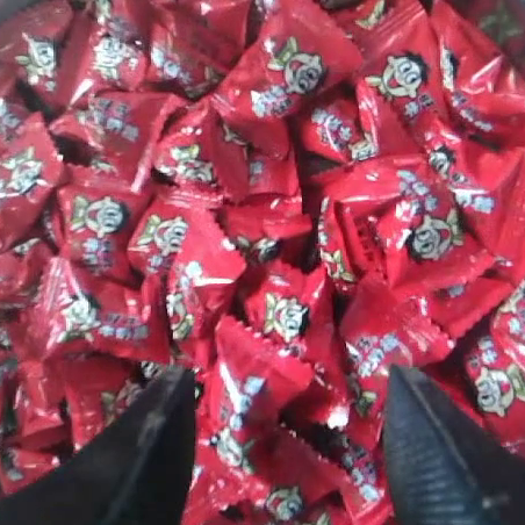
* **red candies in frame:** Yes
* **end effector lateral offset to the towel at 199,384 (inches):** Not visible
